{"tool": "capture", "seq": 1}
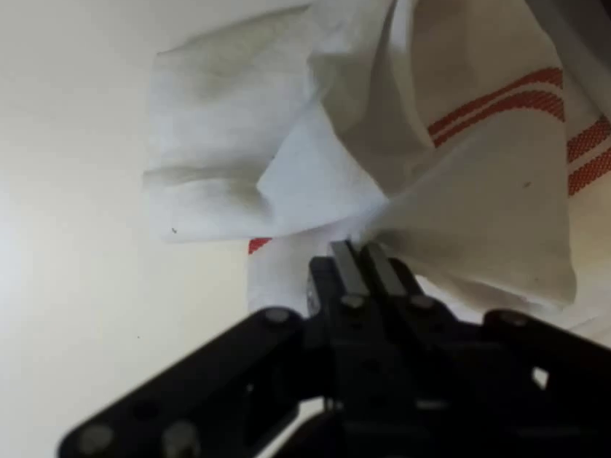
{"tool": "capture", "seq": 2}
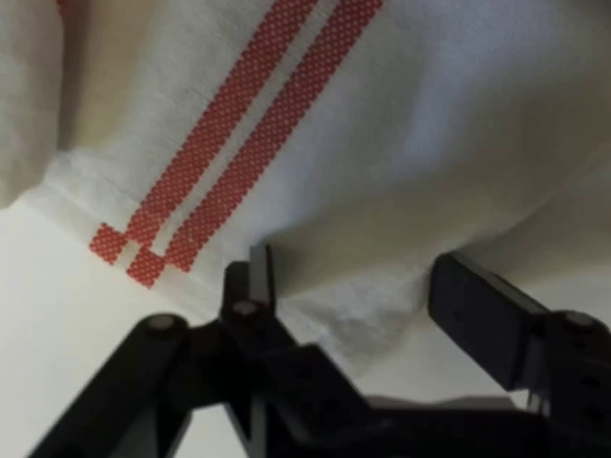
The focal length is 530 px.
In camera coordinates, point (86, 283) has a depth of 18cm.
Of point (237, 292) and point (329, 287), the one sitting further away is point (329, 287).
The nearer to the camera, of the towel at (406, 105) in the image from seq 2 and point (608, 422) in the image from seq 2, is point (608, 422) in the image from seq 2.
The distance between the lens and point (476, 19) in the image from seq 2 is 14cm.
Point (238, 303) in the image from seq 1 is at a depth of 32cm.
